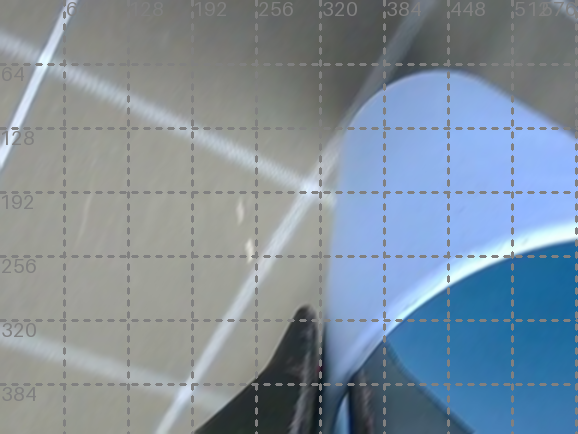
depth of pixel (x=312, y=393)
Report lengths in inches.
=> 4.0
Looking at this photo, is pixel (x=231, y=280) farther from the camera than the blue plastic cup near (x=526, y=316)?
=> Yes
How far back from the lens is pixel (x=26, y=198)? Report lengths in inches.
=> 10.3
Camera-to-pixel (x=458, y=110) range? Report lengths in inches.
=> 7.0
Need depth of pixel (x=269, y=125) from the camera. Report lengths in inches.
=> 10.4
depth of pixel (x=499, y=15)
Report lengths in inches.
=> 10.1
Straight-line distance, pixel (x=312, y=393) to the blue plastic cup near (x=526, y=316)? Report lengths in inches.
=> 4.0
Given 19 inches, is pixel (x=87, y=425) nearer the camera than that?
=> Yes
